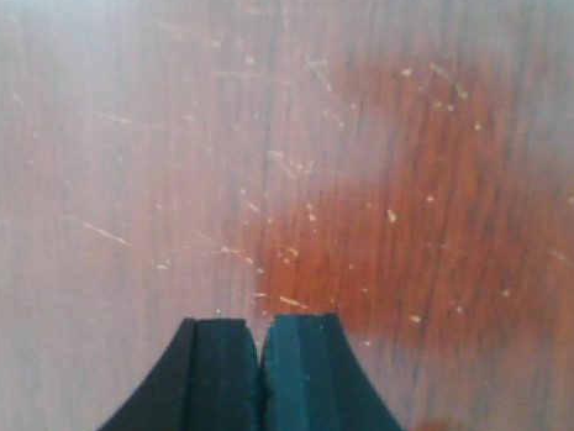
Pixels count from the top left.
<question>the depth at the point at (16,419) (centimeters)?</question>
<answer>Approx. 19.8 centimeters</answer>
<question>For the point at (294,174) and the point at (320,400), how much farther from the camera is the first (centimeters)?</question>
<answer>Approx. 7.1 centimeters</answer>
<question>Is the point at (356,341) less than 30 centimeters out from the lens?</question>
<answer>Yes</answer>
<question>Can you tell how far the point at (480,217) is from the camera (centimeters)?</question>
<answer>Approx. 14.7 centimeters</answer>
